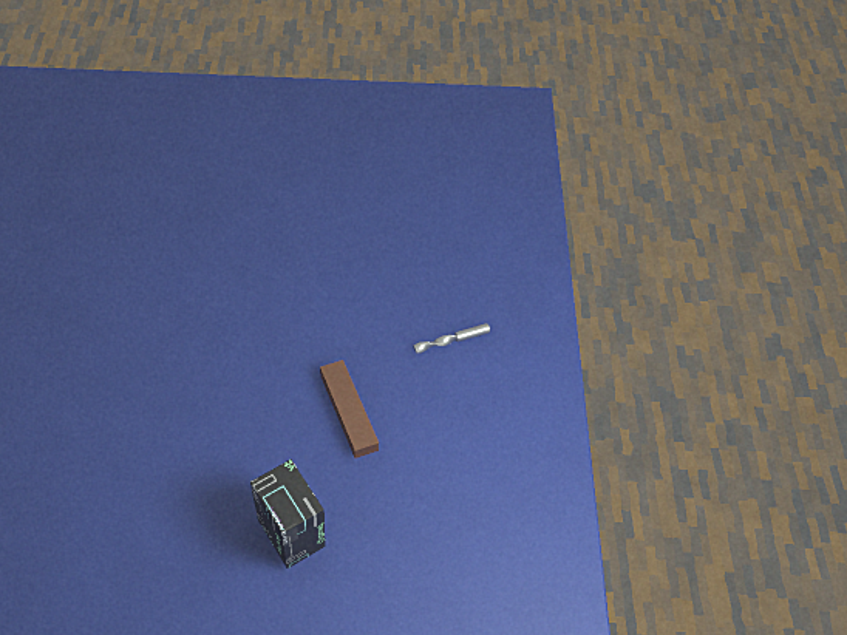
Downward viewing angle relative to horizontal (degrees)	56
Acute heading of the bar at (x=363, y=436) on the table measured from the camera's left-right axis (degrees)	67
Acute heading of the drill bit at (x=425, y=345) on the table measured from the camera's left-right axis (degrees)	22
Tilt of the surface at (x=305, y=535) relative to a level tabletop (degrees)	90
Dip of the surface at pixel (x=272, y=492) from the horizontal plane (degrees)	0
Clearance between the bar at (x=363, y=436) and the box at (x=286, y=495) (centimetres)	6.9
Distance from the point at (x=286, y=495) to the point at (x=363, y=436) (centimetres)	13.2
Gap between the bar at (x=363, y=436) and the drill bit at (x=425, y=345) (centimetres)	7.5
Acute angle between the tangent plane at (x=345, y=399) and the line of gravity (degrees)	89
